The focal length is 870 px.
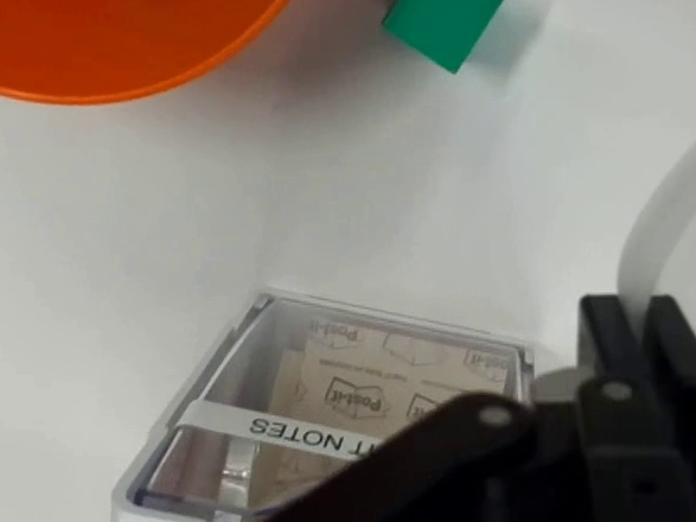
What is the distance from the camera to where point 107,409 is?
0.398 m

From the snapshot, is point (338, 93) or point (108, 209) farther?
point (108, 209)

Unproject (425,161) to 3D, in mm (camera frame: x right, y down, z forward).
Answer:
(29, -37, 324)

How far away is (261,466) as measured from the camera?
26.2cm

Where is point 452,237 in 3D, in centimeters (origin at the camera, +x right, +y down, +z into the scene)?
(4.1, -0.9, 33.4)

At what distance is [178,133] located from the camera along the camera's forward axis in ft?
1.117

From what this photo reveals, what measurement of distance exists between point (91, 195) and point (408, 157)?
127 mm

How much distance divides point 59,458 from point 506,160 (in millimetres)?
243

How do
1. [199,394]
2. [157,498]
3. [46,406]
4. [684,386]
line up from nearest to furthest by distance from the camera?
[684,386] → [157,498] → [199,394] → [46,406]

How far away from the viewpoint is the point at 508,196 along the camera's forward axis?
323 millimetres

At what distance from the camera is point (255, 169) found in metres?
0.340

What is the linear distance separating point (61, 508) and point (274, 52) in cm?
23.9

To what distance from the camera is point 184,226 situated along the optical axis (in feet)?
1.166

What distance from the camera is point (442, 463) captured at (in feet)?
0.358

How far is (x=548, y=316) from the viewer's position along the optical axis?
1.109ft

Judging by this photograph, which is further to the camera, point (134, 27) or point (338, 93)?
point (338, 93)

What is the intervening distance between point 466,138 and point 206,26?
9.9 cm

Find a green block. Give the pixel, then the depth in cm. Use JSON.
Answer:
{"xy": [444, 7], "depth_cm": 27.2}
